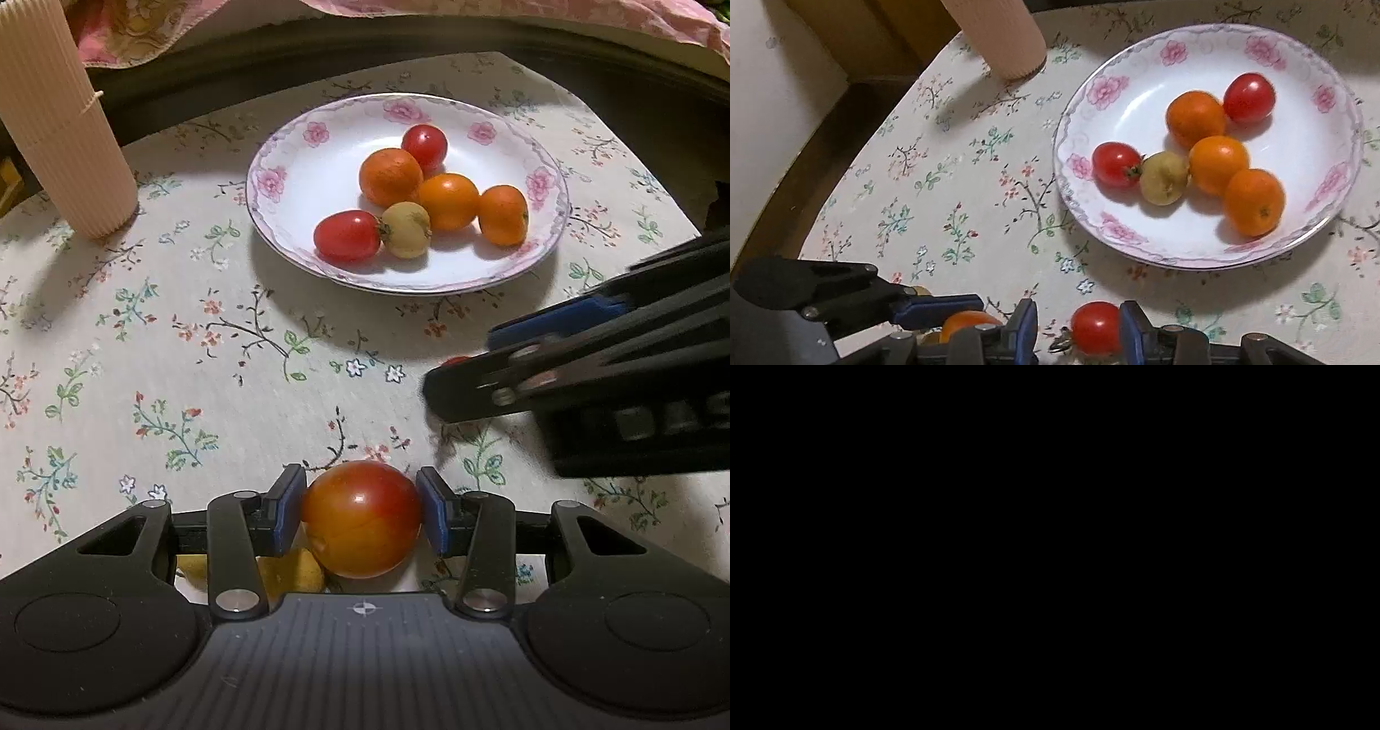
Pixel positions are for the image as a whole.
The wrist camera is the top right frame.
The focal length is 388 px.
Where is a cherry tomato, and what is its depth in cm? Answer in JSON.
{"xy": [1096, 328], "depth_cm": 18.0}
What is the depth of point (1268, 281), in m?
0.18
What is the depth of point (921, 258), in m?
0.28
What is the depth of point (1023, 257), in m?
0.24
